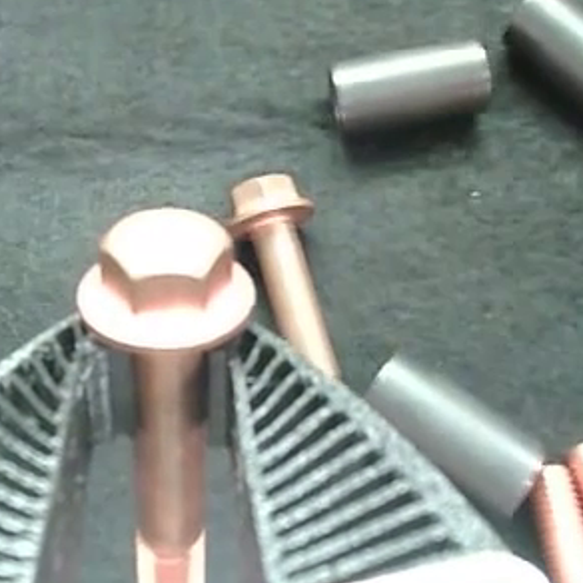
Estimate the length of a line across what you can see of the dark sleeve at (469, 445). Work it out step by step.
Physical size ≈ 3.5 cm
Endpoints: (375, 378), (529, 488)
Apparent size = √((529 − 375)² + (488 − 378)²) = 189 px
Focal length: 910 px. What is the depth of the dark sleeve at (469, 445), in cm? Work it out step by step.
Depth = focal length × physical size ÷ apparent size = 910 × 3.5 ÷ 189 = 16.9 cm
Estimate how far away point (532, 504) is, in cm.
18.5
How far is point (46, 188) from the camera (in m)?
0.22
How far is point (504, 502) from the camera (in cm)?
17.8
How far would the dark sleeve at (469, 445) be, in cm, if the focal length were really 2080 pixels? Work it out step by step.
Depth = focal length × physical size ÷ apparent size = 2080 × 3.5 ÷ 189 = 38.5 cm
